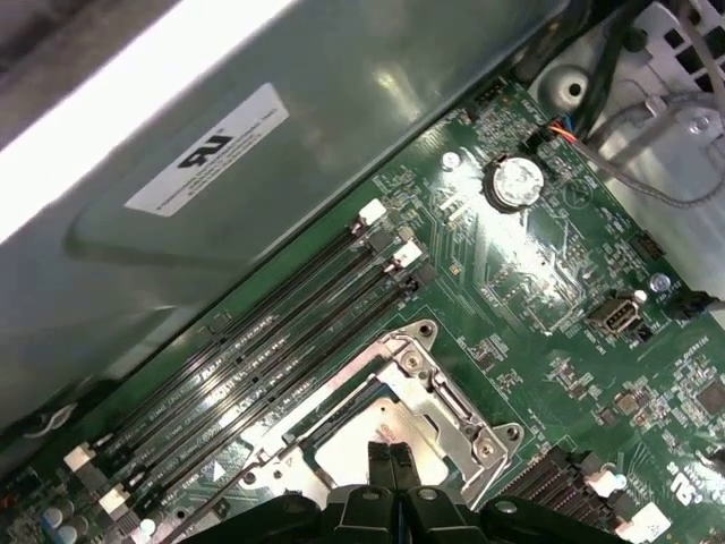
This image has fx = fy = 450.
From where the picture was taken, the point at x=594, y=96 is about 19.5 centimetres away.
Between the point at x=594, y=96 and the point at x=424, y=171, the distance is 8.5 centimetres.
The photo places the point at x=342, y=478 at a depth of 17.6 centimetres.
Checking the point at x=701, y=30 against the point at x=628, y=90, the farther from the camera turns out to be the point at x=628, y=90.
From the lens, the point at x=424, y=171 is about 18.5 centimetres away.
The point at x=586, y=136 and the point at x=701, y=30 are 5.3 centimetres apart.
The point at x=586, y=136 sits 19.9 centimetres from the camera.
